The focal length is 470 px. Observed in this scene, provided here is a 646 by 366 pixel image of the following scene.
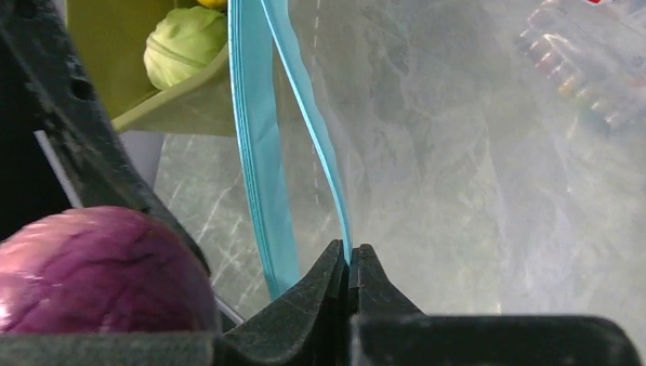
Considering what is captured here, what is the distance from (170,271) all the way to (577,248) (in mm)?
277

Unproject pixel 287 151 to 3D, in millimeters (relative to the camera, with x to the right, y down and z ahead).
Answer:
(-36, -33, 495)

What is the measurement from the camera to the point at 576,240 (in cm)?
29.9

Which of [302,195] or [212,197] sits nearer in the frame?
[302,195]

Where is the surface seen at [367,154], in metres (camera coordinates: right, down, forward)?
(0.040, -0.026, 0.421)

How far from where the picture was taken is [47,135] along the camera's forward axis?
0.599 feet

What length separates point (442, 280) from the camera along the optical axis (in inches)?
14.44

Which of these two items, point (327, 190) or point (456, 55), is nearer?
point (456, 55)

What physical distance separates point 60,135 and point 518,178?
0.28 meters

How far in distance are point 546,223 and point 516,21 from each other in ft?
0.48

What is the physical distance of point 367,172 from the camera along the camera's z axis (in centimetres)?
42.0

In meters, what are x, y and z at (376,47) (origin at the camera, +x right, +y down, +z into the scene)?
(0.046, -0.116, 0.402)

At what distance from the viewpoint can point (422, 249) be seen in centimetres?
38.0

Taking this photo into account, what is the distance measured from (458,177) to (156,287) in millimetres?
289

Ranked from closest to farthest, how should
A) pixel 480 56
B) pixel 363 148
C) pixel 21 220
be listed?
pixel 21 220, pixel 480 56, pixel 363 148

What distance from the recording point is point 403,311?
88 millimetres

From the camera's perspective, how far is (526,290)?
0.32 meters

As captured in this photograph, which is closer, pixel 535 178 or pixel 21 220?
pixel 21 220

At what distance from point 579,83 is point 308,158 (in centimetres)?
26.0

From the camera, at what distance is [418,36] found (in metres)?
0.38

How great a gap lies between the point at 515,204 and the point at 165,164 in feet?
1.59

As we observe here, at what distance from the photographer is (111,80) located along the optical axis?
0.47 metres

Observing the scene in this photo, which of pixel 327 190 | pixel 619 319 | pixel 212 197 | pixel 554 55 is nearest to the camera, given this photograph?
pixel 619 319
